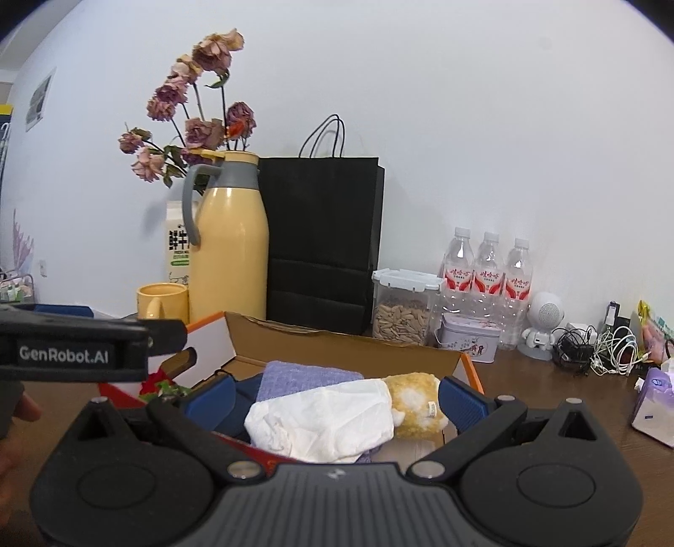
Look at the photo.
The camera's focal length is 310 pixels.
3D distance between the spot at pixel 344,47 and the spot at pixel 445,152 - 34.7 centimetres
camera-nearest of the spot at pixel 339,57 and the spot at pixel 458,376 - the spot at pixel 458,376
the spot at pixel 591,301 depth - 53.4 centimetres
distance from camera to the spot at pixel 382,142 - 58.5 centimetres
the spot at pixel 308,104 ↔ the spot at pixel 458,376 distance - 63.0 centimetres
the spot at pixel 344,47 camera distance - 54.0 centimetres
